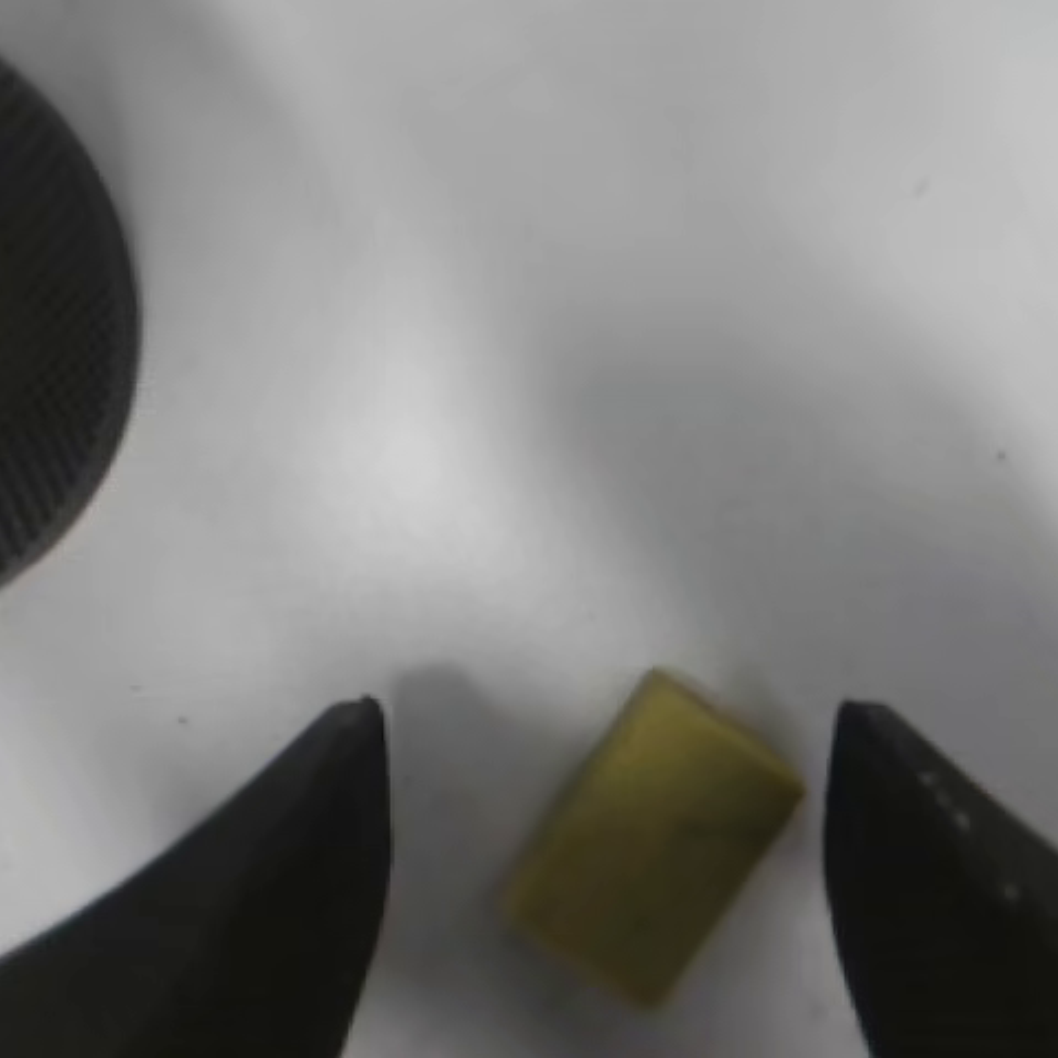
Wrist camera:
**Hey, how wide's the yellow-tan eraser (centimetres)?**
approximately 2.4 cm

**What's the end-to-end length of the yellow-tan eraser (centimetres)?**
approximately 3.5 cm

